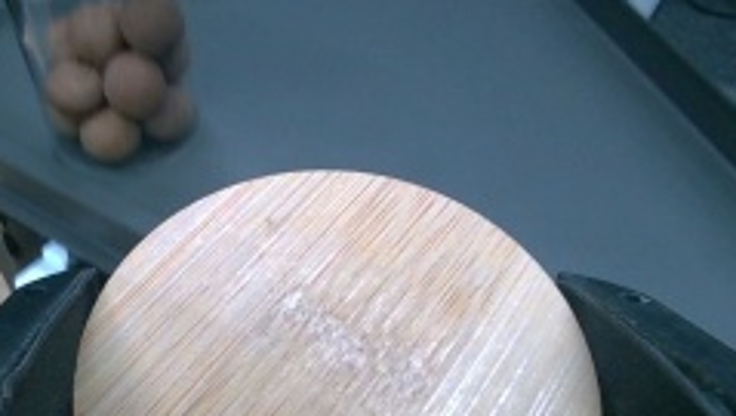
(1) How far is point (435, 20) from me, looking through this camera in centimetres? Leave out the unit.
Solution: 33.7
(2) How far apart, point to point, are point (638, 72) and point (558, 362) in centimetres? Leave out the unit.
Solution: 25.2
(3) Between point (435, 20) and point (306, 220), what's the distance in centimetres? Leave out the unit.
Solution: 26.0
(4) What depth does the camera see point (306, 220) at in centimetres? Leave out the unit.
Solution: 9.7
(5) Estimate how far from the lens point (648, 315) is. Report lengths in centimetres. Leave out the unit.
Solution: 9.0
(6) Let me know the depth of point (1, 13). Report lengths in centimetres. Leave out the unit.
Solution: 32.9
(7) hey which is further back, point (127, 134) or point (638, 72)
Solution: point (638, 72)
